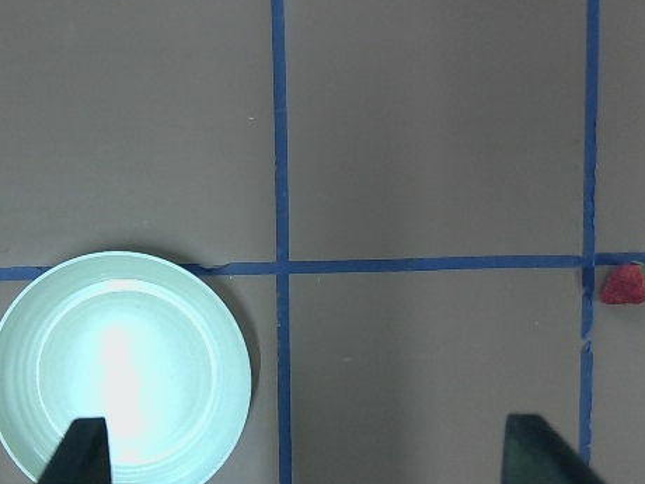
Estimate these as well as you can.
Input: Forward distance along the gripper's pointing direction, fingertips to the plate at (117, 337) (cm)? A rough figure will do. Say it as you would aloud.
Output: thirty-four centimetres
Input: how much to nudge the hand left or right for the plate
I need it in cm. A rough figure will do. Say it as you would aloud.
Output: thirteen centimetres to the left
Input: How far forward of the tool tip is the red strawberry, along the tool axis (cm)? A rough figure will do. Say it as you would aloud.
Output: thirty-three centimetres
Input: Where's the red strawberry relative to the claw, left or right?
Output: right
